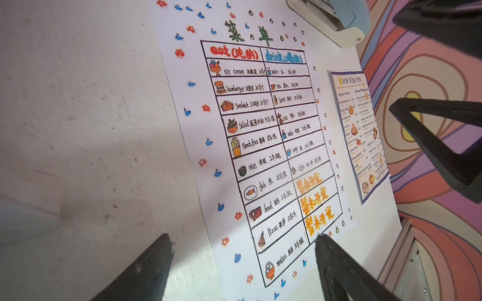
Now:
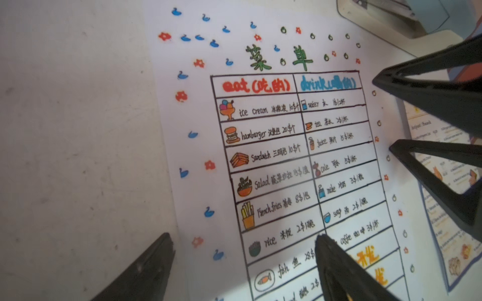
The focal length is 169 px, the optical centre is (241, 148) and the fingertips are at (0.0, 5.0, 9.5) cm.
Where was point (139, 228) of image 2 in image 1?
[152, 146]
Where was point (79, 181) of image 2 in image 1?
[99, 105]
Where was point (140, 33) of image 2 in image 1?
out of view
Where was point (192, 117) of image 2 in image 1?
[189, 70]
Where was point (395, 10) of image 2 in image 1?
[324, 8]
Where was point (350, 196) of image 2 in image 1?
[302, 138]
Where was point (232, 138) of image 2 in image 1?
[220, 89]
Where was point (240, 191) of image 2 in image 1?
[229, 129]
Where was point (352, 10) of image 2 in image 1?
[297, 3]
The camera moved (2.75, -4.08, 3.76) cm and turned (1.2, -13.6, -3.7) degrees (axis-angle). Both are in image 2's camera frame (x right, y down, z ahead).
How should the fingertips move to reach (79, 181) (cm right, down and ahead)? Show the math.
In image 1: (99, 105)
Lens distortion: small
Without the rotation = (99, 105) rotated by (-1.2, 13.6, 3.7) degrees = (160, 108)
Shift in x = 160 − 79 = 81 px
Pixels from centre = 160 − 241 = -81 px
Depth = (focal length × move right − pixels from centre × move ahead) ÷ shift = (169 × 2.75 − (-81) × 3.76) ÷ 81 = (464.75 − (-304.56)) ÷ 81 = 769.31 ÷ 81 = 9.5 cm
Right of the camera = (x − centre x) × depth ÷ focal length = (79 − 241) × 9.5 ÷ 169 = -9.1 cm
Down from the camera = (y − centre y) × depth ÷ focal length = (181 − 148) × 9.5 ÷ 169 = 1.9 cm
From the fingertips = (right, down, depth) − fingertips = (-9.1, 1.9, 9.5) − (0.0, 5.0, 9.5) = (-9.1, -3.1, 0.0) cm
Between the fingers? no
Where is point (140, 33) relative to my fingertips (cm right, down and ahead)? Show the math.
In image 1: out of view, so can't triangulate
Depth by eye ≈ 10.7 cm
Right of the camera ≈ -6.5 cm
Down from the camera ≈ -6.8 cm
From the fingertips = (right, down, depth) − fingertips = (-6.5, -6.8, 10.7) − (0.0, 5.0, 9.5) = (-6.5, -11.8, 1.2) cm
Between the fingers? no
